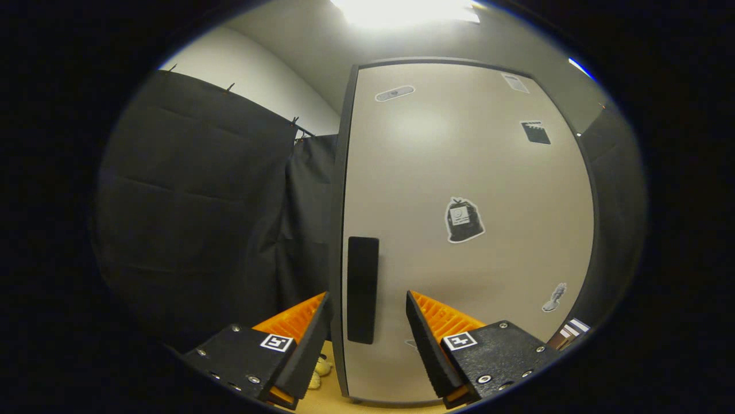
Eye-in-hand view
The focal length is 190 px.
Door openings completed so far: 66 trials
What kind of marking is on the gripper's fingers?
black and white square tags
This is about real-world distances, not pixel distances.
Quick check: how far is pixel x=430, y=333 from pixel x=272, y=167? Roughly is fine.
50 in
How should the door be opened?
Hold it by the dark vertical handle on its left side and pull gently.
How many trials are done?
66 trials have been completed so far.
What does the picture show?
A two-fingered gripper faces a tall pale door with a dark handle and scattered stickers, beside hanging black curtains.
